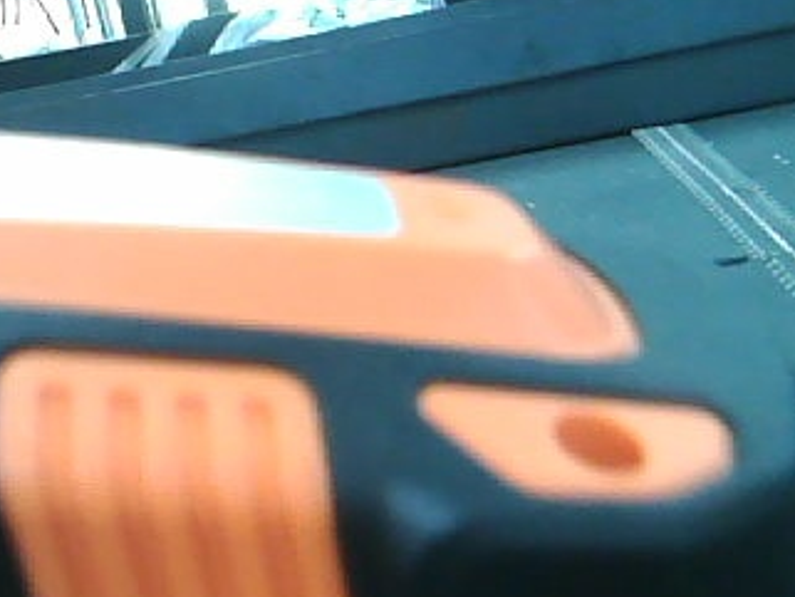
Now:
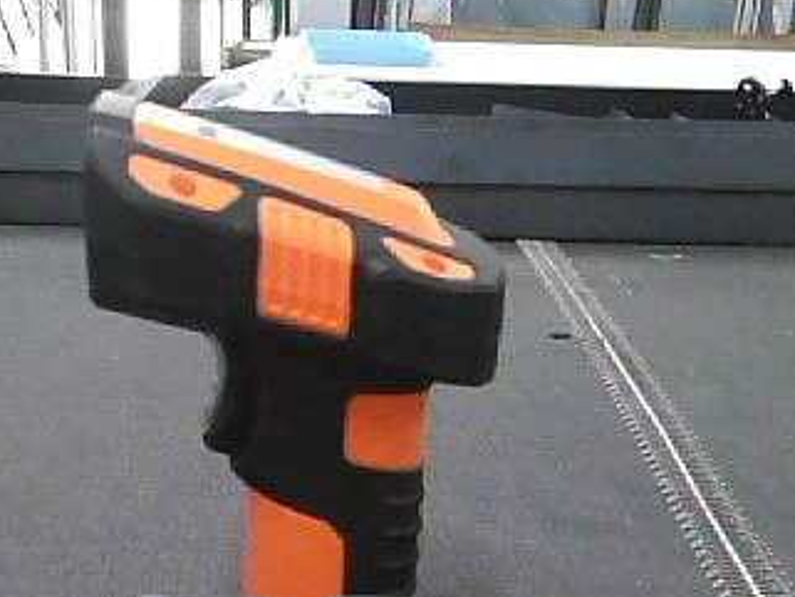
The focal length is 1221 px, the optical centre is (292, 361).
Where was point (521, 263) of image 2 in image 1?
[648, 163]
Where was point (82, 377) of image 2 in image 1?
hidden
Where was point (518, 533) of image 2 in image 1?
out of view
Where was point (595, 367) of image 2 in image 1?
out of view
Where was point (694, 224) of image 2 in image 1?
out of view
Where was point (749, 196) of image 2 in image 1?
out of view
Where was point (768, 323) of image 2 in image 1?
out of view
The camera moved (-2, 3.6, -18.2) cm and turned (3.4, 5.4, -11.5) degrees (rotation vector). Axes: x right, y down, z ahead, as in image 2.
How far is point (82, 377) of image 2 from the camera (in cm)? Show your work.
Same point in image 1: hidden, so can't triangulate
Depth by eye ≈ 63.4 cm
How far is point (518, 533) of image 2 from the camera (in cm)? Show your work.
Same point in image 1: out of view, so can't triangulate
Depth by eye ≈ 49.0 cm
